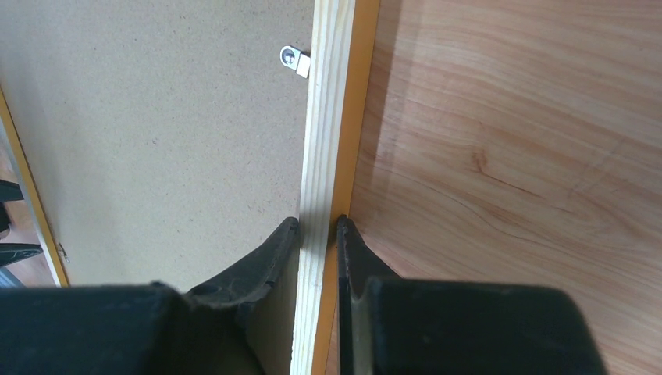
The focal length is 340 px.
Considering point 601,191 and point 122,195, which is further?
point 122,195

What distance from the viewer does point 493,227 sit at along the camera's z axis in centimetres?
12.1

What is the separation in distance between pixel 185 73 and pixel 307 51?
7.5 cm

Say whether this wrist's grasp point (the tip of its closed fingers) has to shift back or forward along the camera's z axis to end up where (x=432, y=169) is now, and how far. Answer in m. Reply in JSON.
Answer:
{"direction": "back", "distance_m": 0.025}

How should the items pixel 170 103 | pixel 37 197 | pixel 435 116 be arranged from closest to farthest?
pixel 435 116
pixel 170 103
pixel 37 197

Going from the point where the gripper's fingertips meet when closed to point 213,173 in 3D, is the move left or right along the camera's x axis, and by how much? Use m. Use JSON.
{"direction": "left", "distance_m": 0.057}

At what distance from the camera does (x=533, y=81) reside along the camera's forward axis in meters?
0.099

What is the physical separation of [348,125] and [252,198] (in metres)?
0.076

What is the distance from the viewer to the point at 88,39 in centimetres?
20.3

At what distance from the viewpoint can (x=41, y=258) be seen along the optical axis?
1.328 ft

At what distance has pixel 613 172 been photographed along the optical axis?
97mm

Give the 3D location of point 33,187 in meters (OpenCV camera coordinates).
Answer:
(-0.301, 0.002, 0.338)

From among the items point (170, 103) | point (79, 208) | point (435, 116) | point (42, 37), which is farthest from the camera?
point (79, 208)

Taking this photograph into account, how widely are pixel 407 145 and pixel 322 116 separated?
1.33 inches

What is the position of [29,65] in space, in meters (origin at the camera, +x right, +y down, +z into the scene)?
(-0.232, -0.093, 0.258)

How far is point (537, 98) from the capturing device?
0.100 m

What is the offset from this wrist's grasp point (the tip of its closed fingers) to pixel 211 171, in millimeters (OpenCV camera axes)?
(-58, -26, 37)

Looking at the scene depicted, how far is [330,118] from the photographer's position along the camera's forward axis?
4.77 inches

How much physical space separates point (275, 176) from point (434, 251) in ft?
0.261

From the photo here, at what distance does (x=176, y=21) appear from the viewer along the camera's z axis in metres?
0.158

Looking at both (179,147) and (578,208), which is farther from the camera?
(179,147)

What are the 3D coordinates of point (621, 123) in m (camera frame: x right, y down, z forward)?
(0.082, -0.017, 0.092)

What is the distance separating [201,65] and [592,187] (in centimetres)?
16.4

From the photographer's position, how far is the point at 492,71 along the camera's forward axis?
0.103 metres

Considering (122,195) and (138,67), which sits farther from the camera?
(122,195)

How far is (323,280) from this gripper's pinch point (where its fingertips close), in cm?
2.5

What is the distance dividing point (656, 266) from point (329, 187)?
105mm
